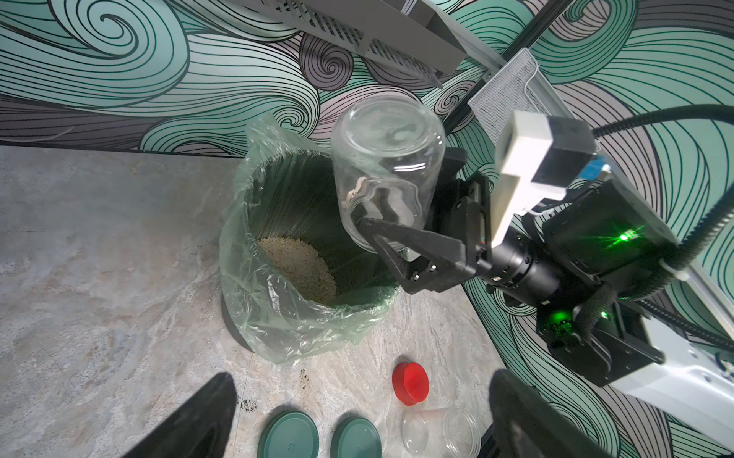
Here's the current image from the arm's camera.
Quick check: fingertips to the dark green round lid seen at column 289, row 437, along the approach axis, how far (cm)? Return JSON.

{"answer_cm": 14.3}

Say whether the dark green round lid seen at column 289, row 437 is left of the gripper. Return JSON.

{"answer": true}

